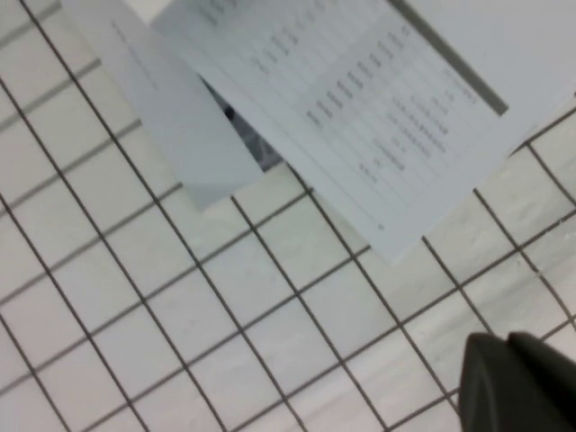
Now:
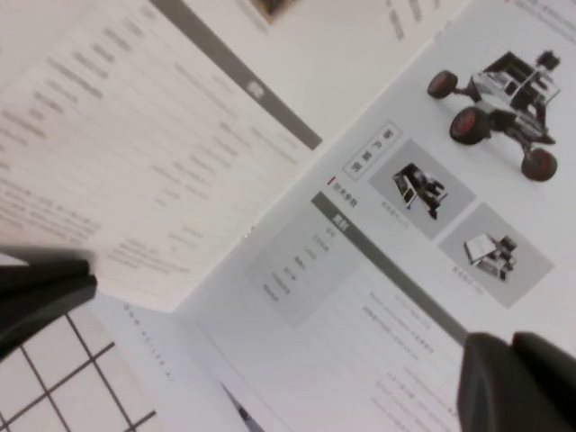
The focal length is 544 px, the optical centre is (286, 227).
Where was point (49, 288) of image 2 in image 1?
out of view
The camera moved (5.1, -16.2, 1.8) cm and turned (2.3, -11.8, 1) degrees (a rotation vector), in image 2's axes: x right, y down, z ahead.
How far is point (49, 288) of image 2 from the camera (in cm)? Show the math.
Same point in image 1: out of view, so can't triangulate
Depth by eye: about 22.1 cm
